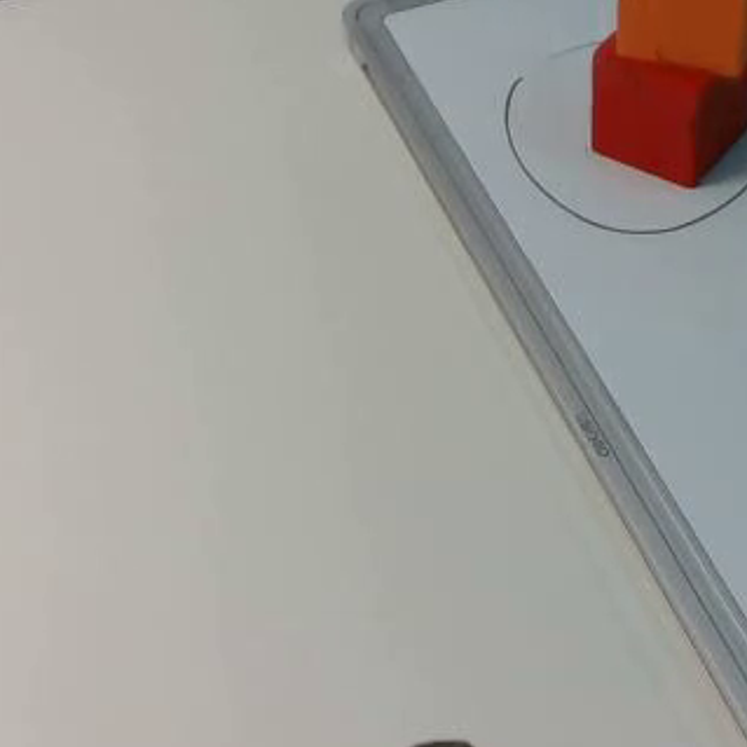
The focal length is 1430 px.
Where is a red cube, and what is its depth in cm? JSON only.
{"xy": [668, 118], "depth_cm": 57.2}
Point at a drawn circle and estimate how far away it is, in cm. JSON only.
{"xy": [549, 106], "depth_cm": 63.4}
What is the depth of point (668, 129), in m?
0.576
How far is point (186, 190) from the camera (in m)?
0.607
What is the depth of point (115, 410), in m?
0.524
